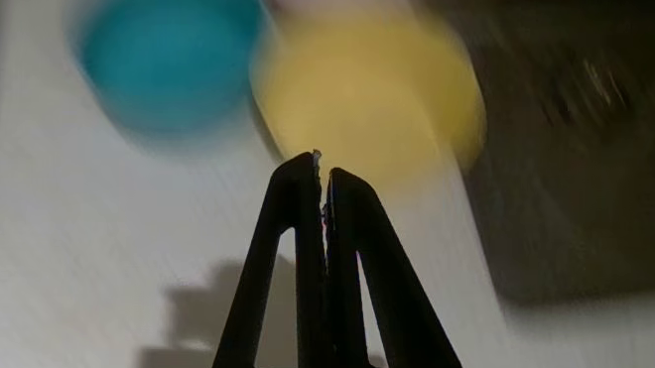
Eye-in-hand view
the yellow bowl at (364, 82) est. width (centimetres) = 12.5
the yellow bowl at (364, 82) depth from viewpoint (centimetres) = 42.0
